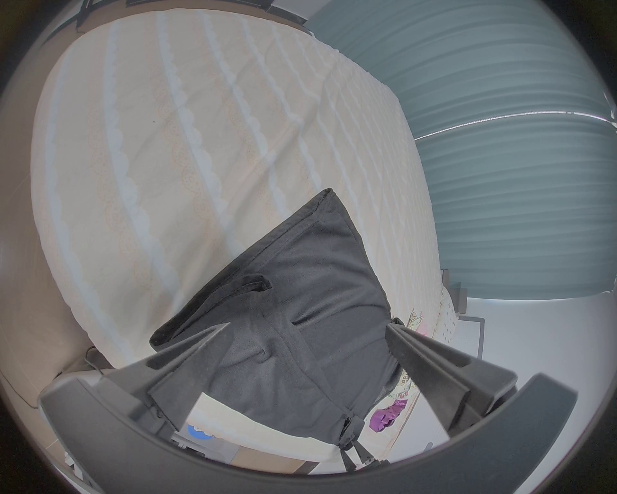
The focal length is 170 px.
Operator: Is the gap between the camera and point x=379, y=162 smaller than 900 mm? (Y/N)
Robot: Y
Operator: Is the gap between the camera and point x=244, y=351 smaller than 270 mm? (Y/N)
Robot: Y
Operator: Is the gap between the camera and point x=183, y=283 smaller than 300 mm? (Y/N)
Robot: Y
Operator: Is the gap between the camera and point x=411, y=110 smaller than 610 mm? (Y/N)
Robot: N
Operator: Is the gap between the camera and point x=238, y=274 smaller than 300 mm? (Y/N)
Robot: Y
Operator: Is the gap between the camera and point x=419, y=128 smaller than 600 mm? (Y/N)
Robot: N
